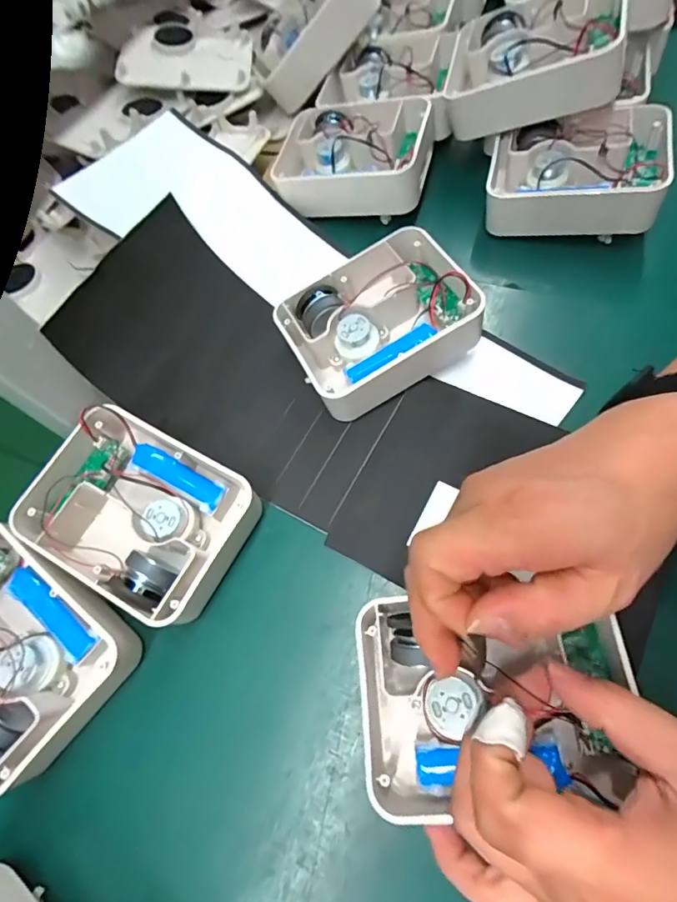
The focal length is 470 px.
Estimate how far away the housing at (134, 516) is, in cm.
30.8
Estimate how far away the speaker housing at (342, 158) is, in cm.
42.1
